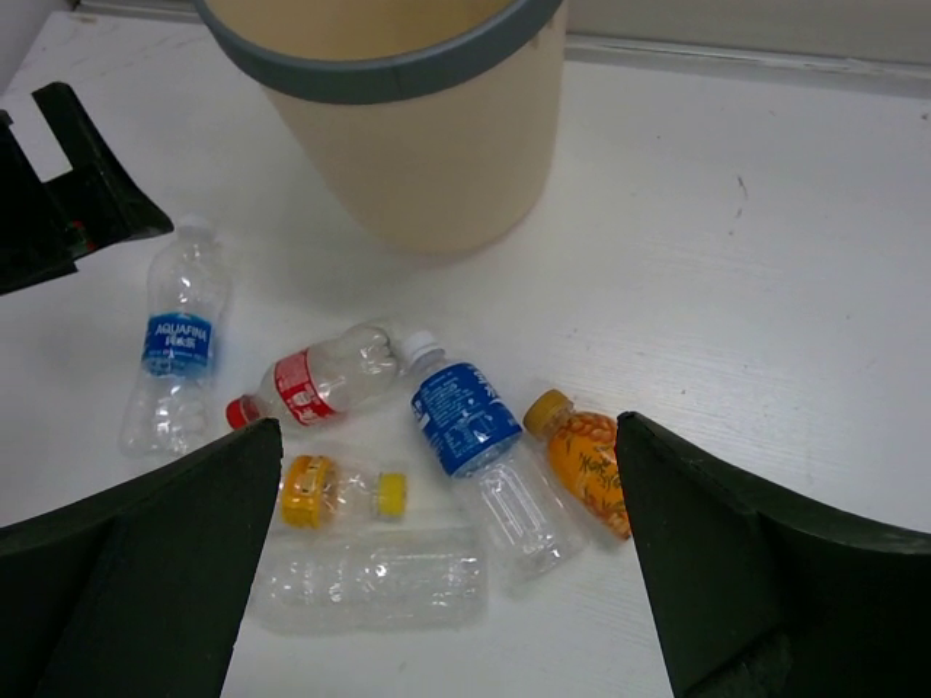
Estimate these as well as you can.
Projected onto the approach axis, the distance from the fingertips to the blue label at (463, 418) comes to 0.15 m.
Distance from the claw tips to the large bottle at (502, 490) is estimated at 0.32 m.
